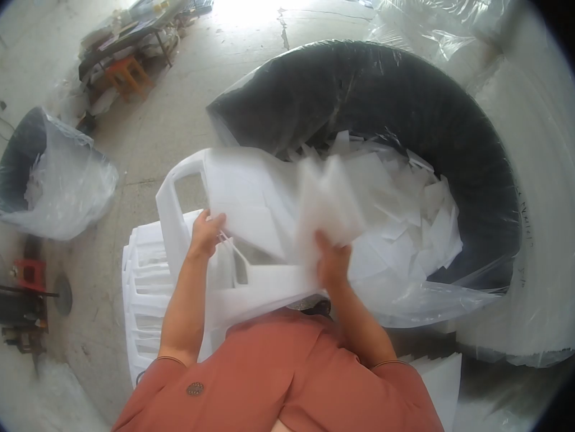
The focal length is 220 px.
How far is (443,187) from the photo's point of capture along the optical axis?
2.807ft

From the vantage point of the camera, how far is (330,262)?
401 mm

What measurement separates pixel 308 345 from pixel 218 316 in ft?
0.812

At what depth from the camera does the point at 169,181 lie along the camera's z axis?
0.630 meters

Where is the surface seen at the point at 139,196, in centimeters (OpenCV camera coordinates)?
(-123.1, -16.9, 154.1)

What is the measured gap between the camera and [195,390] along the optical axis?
0.187 meters

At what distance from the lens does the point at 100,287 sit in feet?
4.112

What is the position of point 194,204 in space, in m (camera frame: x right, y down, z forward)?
(-0.681, -0.087, 1.515)

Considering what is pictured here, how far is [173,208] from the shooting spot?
1.970ft

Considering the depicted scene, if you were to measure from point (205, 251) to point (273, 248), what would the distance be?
0.159m

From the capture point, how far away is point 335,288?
40.2 centimetres

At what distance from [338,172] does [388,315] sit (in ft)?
1.873

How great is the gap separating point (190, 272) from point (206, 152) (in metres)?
0.377

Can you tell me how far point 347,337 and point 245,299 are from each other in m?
0.227

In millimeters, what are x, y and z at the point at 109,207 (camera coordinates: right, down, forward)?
(-1533, -80, 1457)

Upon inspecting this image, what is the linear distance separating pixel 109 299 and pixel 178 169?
1475 millimetres

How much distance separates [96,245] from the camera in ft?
4.393

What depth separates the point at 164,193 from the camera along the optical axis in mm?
634
